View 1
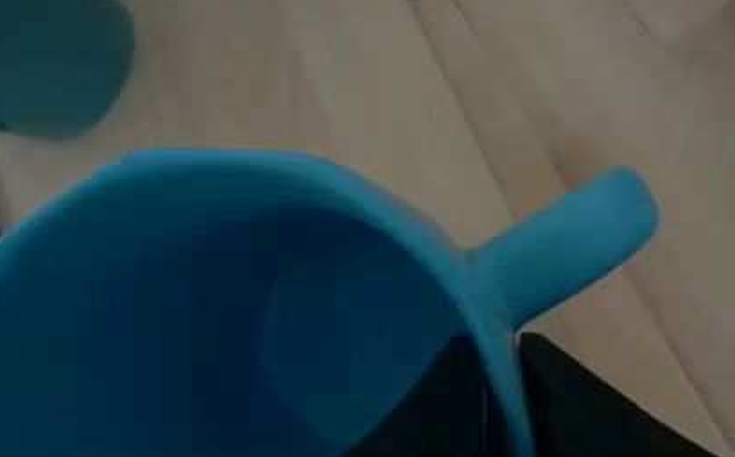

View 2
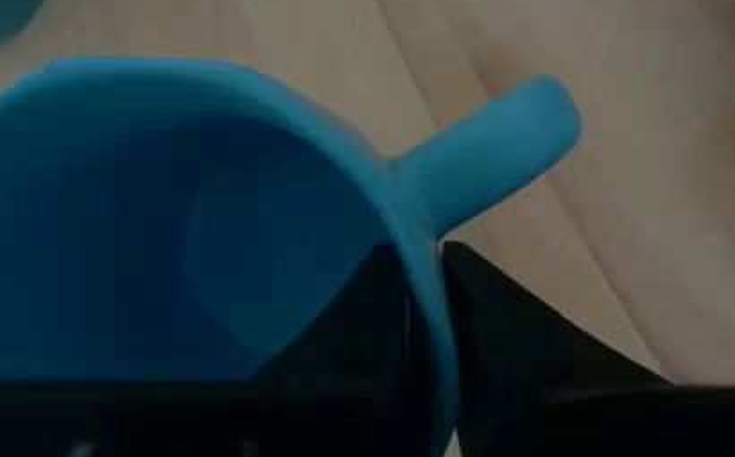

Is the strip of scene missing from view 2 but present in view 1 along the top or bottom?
top

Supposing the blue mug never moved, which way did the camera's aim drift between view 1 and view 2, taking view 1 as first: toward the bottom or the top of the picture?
the bottom

